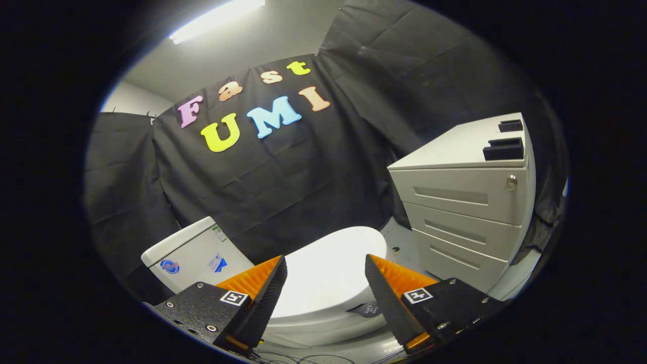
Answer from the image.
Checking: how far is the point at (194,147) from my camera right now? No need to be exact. 0.89 metres from the camera.
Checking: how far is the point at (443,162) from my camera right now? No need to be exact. 0.30 metres from the camera.
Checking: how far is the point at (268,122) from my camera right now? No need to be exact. 1.04 metres from the camera.
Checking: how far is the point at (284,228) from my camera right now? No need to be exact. 1.03 metres from the camera.
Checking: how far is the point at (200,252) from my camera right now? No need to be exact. 0.32 metres from the camera.
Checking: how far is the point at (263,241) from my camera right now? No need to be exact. 0.99 metres from the camera.
